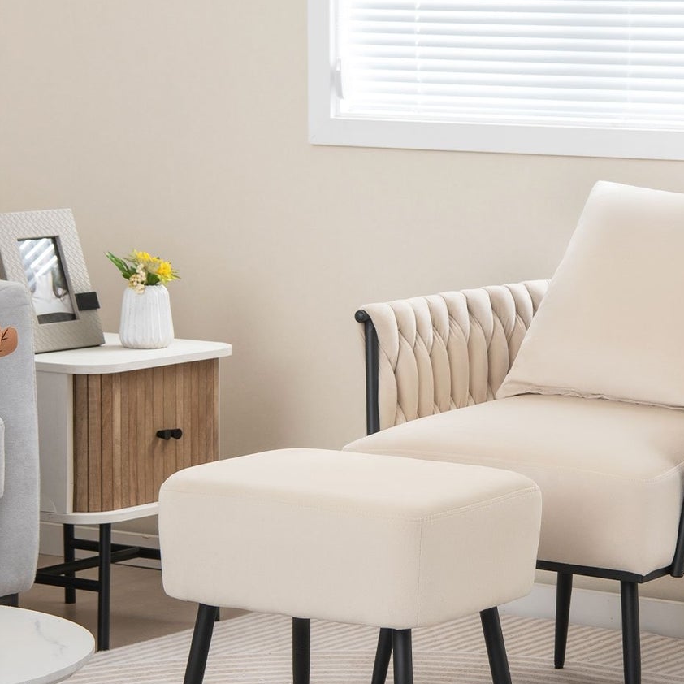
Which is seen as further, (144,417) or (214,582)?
(144,417)

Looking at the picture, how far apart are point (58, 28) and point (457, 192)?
1319 mm

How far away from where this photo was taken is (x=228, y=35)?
6.93 metres

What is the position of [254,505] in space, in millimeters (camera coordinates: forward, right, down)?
(4253, -124, 232)

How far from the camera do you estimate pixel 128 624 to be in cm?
633

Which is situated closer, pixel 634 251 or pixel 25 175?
pixel 634 251

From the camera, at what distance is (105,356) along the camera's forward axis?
618 centimetres

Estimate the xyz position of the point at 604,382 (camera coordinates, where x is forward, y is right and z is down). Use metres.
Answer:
(5.44, 0.48, 0.07)

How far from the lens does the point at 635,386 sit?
5.38 metres

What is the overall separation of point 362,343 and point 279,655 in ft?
2.72

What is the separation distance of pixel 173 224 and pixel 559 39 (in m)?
1.23

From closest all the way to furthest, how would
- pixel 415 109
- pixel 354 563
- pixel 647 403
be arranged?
pixel 354 563 < pixel 647 403 < pixel 415 109

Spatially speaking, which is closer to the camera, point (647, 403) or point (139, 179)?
point (647, 403)

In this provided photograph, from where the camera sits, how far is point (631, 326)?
5420 millimetres

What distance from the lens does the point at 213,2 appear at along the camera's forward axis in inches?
273

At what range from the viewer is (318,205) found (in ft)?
22.3

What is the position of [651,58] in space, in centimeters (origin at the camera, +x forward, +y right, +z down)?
(616, 64, -58)

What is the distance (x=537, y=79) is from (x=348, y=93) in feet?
1.72

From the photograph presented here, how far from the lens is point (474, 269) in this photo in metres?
6.50

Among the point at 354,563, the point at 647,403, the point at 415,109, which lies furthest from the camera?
the point at 415,109

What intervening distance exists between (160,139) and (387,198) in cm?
75

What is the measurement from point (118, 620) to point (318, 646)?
1.92 feet

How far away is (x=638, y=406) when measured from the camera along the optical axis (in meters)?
5.40
